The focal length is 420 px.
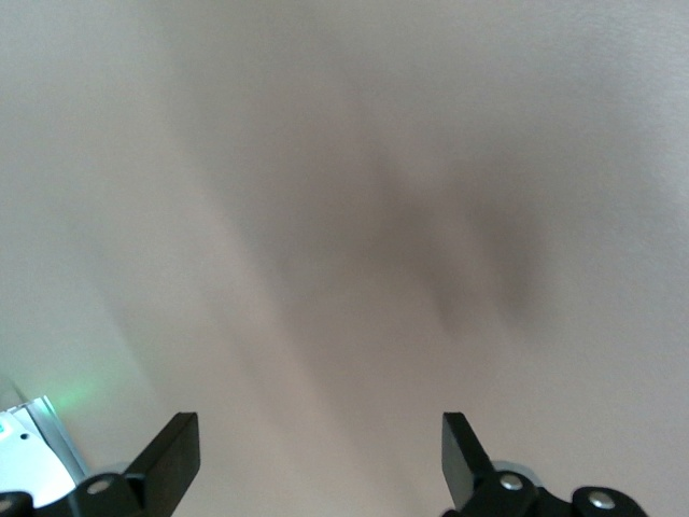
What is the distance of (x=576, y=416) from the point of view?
210 mm

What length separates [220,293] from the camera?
273 millimetres

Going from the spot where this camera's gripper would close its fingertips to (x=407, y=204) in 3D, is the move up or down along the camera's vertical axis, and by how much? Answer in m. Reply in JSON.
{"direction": "up", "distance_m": 0.091}

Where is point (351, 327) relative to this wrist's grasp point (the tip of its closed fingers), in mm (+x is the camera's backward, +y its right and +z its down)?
(-75, 12, -25)

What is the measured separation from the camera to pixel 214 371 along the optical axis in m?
0.309

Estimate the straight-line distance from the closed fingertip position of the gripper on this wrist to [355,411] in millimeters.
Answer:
103

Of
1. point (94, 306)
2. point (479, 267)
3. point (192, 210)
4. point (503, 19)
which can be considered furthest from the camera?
point (94, 306)

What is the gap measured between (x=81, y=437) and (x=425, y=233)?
48.7 cm

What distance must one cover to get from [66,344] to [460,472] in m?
0.422

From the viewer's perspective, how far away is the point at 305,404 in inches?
11.04

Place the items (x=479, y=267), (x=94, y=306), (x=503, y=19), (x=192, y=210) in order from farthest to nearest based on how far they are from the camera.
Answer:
(x=94, y=306), (x=192, y=210), (x=479, y=267), (x=503, y=19)

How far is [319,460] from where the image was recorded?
296mm

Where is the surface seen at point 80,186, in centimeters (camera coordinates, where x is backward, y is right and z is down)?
(-29.5, -19.1, -5.4)

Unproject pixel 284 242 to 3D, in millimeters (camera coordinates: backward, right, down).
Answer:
(-236, -36, -11)

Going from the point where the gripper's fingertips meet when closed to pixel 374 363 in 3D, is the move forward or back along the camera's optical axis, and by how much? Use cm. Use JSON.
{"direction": "forward", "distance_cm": 7.7}

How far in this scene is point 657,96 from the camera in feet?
0.512

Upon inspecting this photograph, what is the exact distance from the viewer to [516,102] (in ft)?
0.568

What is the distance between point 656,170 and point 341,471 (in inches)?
9.98

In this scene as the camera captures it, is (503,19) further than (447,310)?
No

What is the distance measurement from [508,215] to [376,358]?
0.107 meters

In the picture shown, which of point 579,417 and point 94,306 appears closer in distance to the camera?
point 579,417

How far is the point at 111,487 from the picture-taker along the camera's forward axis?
0.341 feet

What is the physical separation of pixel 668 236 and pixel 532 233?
52 mm

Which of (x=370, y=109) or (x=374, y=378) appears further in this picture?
(x=374, y=378)

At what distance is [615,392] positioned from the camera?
200mm

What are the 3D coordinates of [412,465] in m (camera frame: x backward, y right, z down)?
(-0.257, 0.040, 0.126)

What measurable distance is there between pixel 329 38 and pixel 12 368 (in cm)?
52.2
